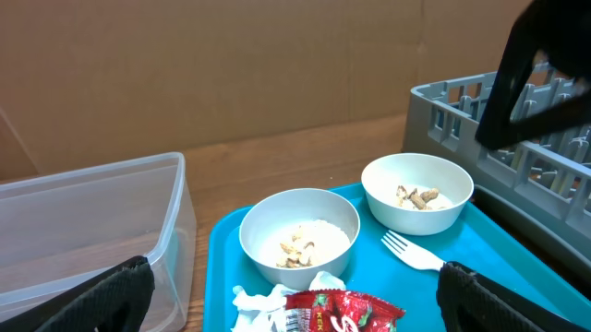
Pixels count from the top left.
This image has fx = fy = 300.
Input: Does forward motion of 20 centimeters put the gripper's fingertips on the far side of the point level with the small white bowl at (411, 170)?
Output: no
Input: Is the red wrapper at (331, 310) located left or right of the gripper in the camera view?
Output: right
Input: Assuming the red wrapper stays put, should the small white bowl at (411, 170) be carried down or up in the picture to reach it?
Output: down
